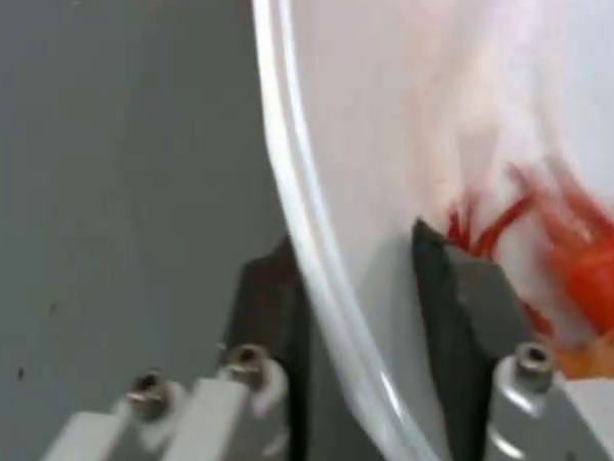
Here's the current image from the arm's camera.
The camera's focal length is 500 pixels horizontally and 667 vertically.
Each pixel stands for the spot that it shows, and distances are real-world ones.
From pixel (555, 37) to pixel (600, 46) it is 14 mm.
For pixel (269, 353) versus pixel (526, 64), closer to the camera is pixel (269, 353).
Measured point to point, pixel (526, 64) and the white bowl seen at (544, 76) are 7 mm apart.
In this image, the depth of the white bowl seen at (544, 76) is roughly 158 mm.
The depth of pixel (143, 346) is 162 mm.
